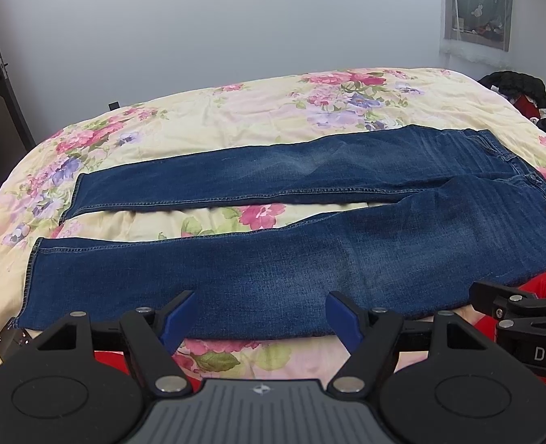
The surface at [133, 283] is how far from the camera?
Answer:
I'd estimate 36.6 cm.
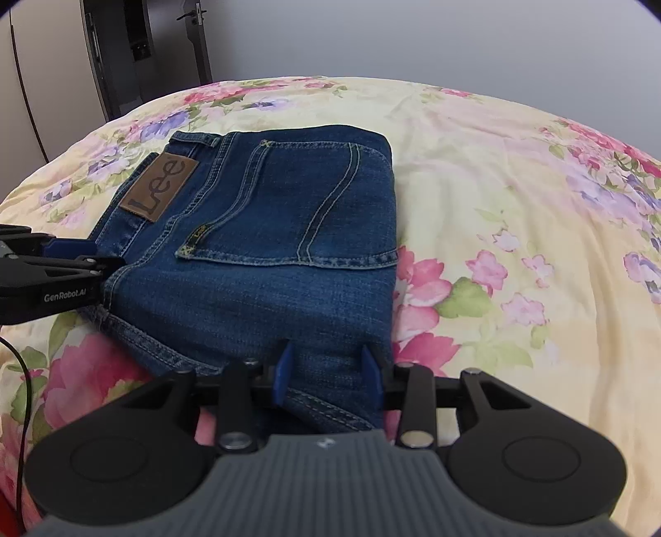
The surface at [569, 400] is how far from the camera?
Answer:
I'd estimate 12.8 cm.
